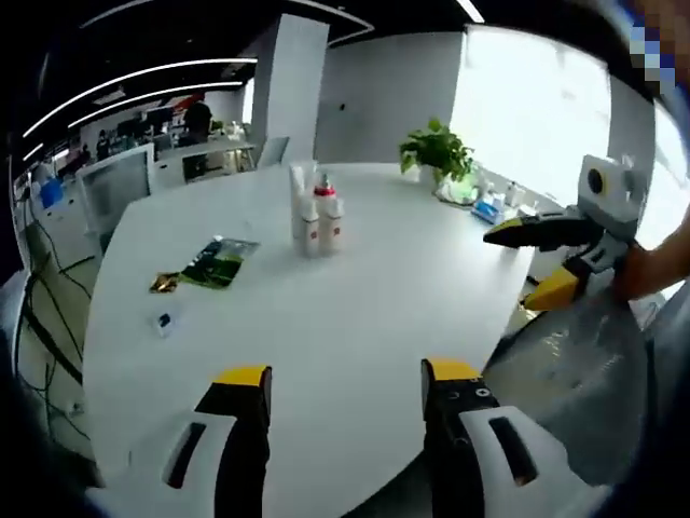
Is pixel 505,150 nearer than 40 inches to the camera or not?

No

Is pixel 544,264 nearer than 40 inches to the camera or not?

No

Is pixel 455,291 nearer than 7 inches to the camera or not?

No

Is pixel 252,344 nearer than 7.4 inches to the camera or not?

No

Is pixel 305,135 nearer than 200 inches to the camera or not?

Yes

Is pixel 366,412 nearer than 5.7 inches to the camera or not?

No

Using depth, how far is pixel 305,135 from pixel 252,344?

121.1 inches

